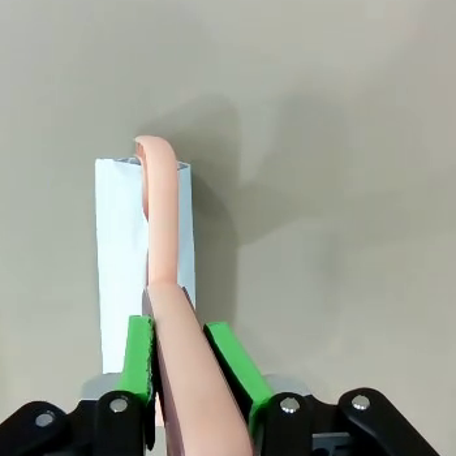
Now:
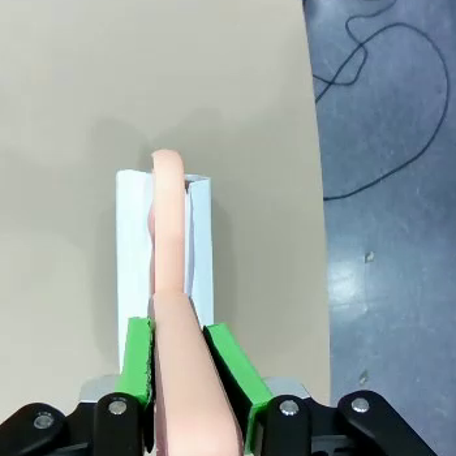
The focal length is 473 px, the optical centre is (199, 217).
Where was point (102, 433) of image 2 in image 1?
on the gripper
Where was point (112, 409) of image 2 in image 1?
on the gripper
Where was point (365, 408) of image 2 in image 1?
on the gripper
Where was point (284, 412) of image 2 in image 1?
on the gripper
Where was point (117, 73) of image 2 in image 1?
out of view
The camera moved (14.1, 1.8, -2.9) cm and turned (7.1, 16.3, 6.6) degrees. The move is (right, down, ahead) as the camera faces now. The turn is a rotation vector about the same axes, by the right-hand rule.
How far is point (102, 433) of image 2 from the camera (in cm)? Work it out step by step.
In image 1: it moves with the camera, so can't triangulate
Depth by eye ≈ 9.8 cm
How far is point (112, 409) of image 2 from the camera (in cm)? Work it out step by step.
In image 1: it moves with the camera, so can't triangulate
Depth by eye ≈ 10.7 cm
